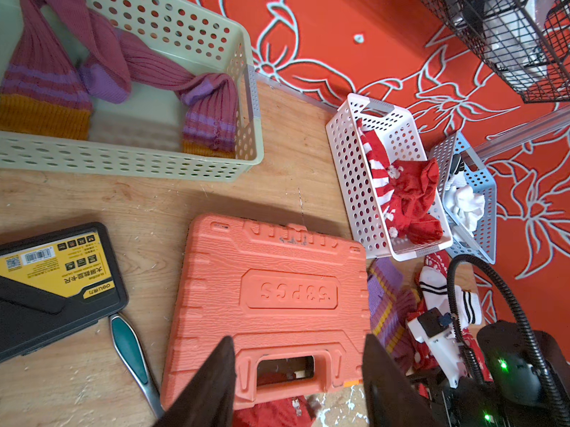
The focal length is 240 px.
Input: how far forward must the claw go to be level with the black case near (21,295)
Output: Approx. 3.6 inches.
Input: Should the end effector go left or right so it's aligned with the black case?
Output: Left, as far as I can tell.
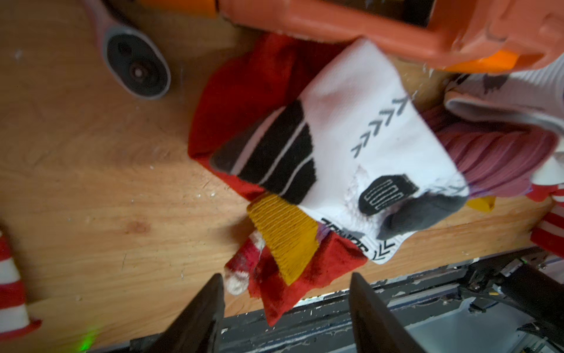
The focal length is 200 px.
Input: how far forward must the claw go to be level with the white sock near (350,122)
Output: Approx. 1.9 inches.
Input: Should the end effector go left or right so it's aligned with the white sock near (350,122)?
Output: Right, as far as I can tell.
